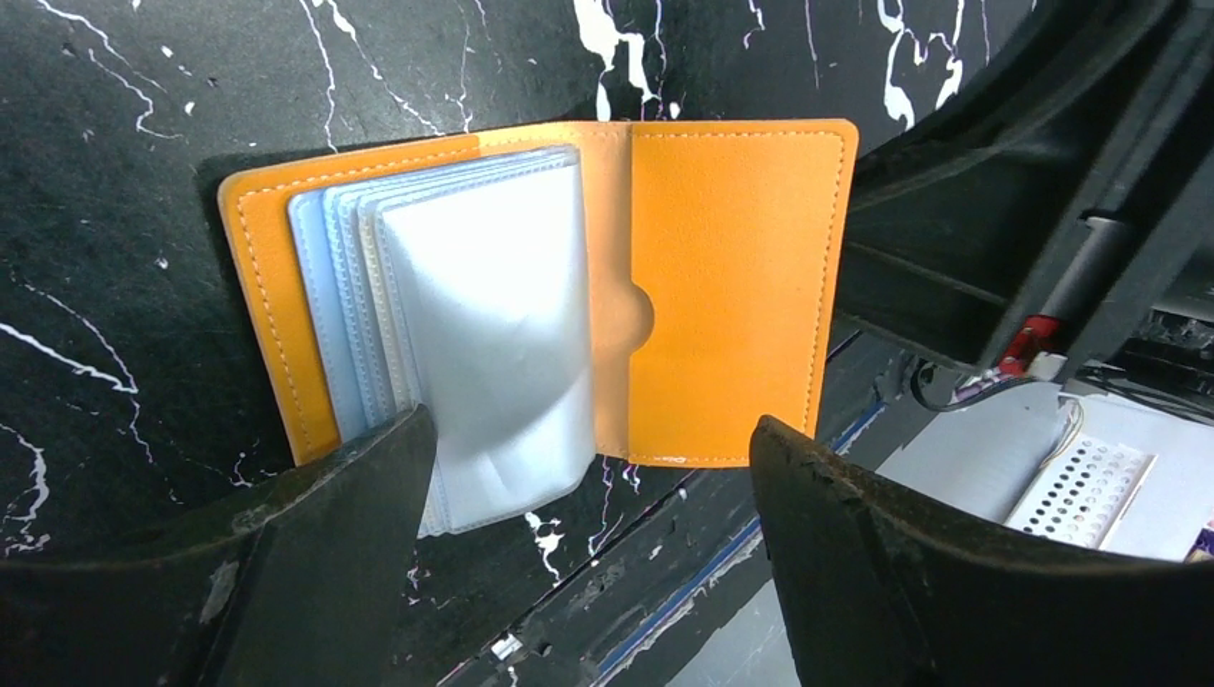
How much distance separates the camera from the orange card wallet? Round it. 0.17 meters.
